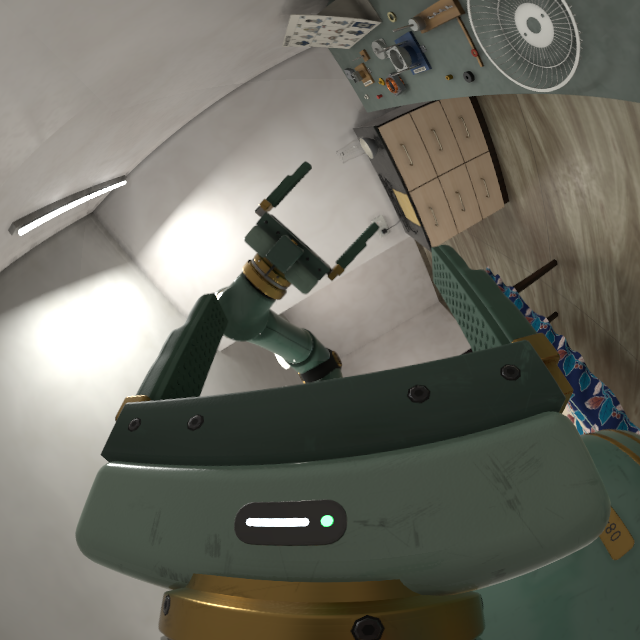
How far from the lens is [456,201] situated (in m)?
1.816

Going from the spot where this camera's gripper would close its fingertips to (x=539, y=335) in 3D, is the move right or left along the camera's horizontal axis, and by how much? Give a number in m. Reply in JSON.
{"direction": "right", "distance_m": 0.063}

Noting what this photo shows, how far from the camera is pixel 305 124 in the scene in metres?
1.824

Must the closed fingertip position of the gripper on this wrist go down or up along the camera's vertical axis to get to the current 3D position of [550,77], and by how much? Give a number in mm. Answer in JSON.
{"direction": "up", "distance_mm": 457}

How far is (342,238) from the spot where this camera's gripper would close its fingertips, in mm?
2287

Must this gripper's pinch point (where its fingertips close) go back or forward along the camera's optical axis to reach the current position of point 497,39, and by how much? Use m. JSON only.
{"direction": "forward", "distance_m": 0.230}

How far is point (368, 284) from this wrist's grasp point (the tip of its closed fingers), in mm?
5328

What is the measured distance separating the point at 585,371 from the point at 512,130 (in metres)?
1.444

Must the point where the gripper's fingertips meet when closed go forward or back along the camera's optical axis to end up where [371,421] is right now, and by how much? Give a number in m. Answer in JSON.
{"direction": "back", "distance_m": 0.096}

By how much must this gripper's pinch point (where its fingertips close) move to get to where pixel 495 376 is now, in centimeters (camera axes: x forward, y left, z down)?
(-9.6, -3.5, 2.9)

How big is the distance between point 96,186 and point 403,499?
2014 mm

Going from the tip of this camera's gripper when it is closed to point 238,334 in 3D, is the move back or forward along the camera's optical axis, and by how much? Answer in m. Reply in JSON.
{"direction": "forward", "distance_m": 0.251}

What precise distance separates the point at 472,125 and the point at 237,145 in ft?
5.173

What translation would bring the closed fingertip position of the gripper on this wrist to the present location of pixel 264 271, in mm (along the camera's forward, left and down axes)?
(228, 71, -44)

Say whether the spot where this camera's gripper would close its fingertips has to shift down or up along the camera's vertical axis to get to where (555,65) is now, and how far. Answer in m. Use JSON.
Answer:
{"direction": "up", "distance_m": 0.456}

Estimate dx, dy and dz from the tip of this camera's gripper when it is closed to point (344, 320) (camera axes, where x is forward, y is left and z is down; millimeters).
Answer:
(5564, -455, 27)

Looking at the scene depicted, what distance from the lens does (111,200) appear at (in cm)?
182.8

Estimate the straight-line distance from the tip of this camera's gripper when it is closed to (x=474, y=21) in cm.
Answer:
77.3

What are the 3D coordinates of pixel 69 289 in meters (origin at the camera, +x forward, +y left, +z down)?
(1.379, 1.470, -0.179)

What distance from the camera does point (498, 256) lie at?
2.605 m
